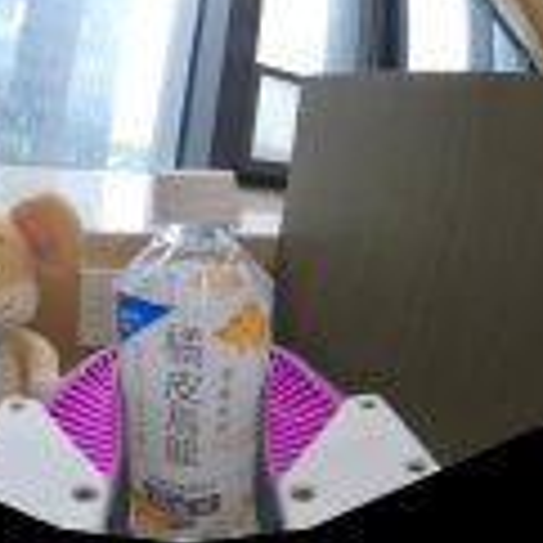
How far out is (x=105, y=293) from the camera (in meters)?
0.365

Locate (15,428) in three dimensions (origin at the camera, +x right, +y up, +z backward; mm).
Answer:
(-62, -45, -80)

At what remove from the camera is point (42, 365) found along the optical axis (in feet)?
0.899

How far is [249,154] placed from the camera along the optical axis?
41.46 inches

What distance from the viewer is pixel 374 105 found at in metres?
0.348

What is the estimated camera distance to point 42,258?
0.856 ft

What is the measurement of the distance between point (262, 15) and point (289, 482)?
112.2 cm

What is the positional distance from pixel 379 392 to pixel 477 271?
0.154m

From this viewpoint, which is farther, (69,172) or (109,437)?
(69,172)

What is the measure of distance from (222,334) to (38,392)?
0.243 metres

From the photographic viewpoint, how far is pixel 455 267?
0.302m

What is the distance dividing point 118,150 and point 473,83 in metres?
0.926

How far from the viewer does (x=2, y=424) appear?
8.0 cm

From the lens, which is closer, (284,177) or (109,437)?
(109,437)

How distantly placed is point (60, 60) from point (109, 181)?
1.152 ft

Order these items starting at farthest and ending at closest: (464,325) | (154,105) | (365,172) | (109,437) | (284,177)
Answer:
1. (284,177)
2. (154,105)
3. (365,172)
4. (464,325)
5. (109,437)

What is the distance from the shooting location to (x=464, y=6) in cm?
180.8

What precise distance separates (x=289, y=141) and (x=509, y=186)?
0.975m

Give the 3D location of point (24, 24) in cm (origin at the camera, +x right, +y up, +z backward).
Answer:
(-57.5, 57.7, -66.1)

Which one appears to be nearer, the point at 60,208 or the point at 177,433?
the point at 177,433

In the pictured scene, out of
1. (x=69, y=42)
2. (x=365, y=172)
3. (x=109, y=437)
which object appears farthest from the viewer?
(x=69, y=42)

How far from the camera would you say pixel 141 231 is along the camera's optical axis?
37.8cm

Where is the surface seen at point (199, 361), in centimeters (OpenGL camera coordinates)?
(-1.9, -2.6, -10.7)
